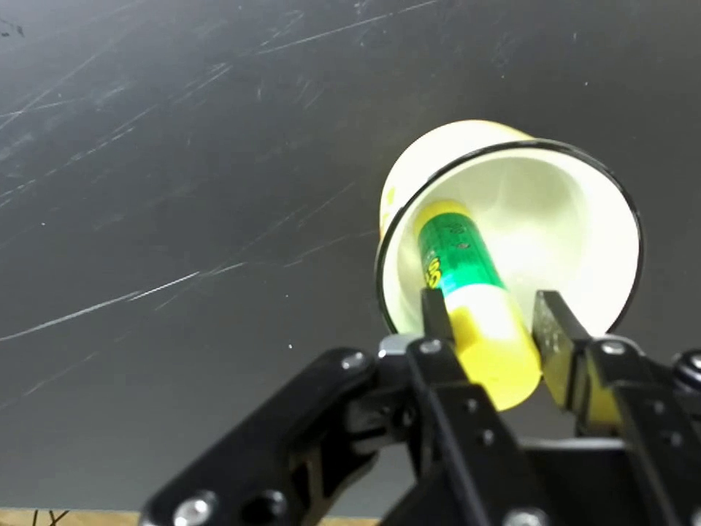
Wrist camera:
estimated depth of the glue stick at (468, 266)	18.2cm
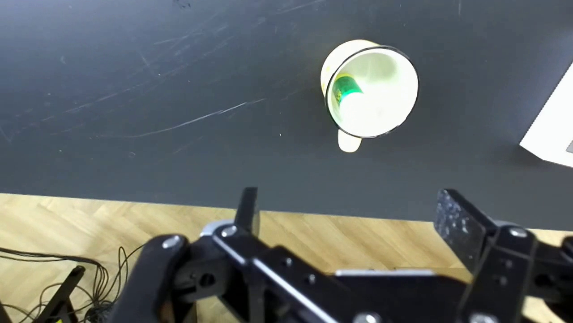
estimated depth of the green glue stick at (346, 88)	34.8cm
